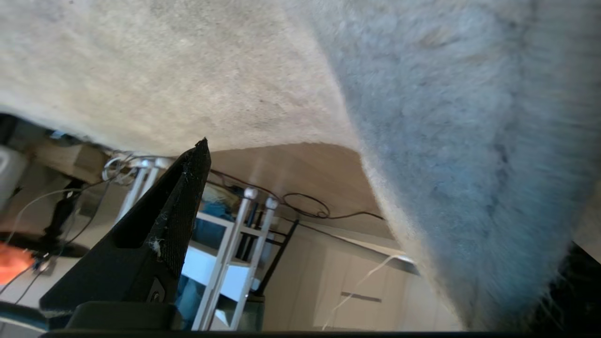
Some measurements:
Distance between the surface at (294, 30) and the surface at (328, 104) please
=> approx. 0.4 feet
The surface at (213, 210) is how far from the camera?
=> approx. 4.9 feet
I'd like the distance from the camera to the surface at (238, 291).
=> approx. 4.1 feet
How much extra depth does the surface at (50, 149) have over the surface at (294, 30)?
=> approx. 3.3 feet
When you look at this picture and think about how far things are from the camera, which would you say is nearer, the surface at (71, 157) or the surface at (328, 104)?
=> the surface at (328, 104)
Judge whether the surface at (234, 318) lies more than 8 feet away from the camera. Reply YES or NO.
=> NO
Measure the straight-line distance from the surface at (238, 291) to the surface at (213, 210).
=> approx. 1.4 feet
